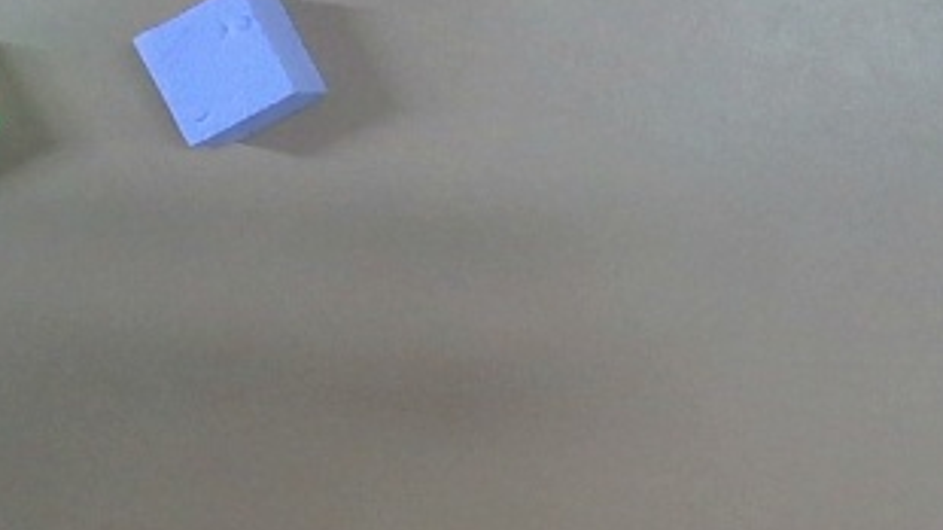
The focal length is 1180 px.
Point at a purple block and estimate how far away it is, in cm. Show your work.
Pixel: (235, 74)
Edge pixels: (164, 101), (296, 32)
Size in the image = √((296 − 164)² + (101 − 32)²) = 149 px
True size ≈ 7.2 cm
Depth = focal length × true size / size in the image = 1180 × 7.2 / 149 = 57.0 cm
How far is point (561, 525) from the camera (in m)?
0.653
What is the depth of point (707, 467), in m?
0.645
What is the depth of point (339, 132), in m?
0.631
